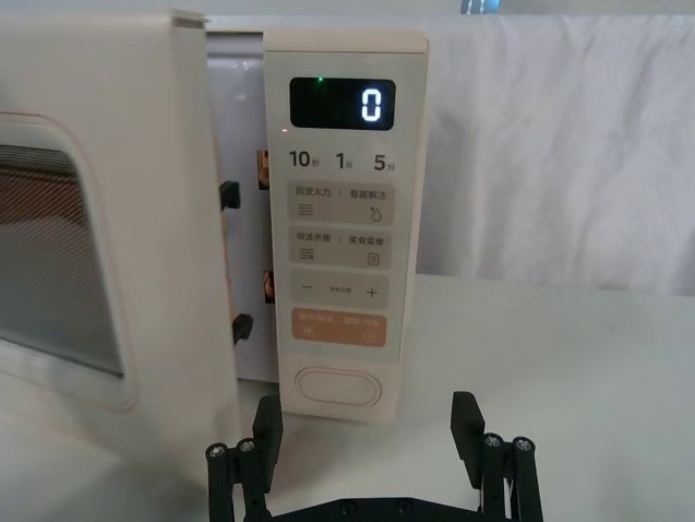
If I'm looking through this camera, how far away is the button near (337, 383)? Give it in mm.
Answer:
~284 millimetres
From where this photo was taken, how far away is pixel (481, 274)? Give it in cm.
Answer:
~62.7 centimetres
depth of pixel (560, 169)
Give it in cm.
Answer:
~55.7 centimetres
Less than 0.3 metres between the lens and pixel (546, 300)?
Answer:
nope
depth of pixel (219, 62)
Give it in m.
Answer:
~0.214 metres
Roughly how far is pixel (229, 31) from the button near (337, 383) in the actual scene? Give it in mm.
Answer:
~215 millimetres
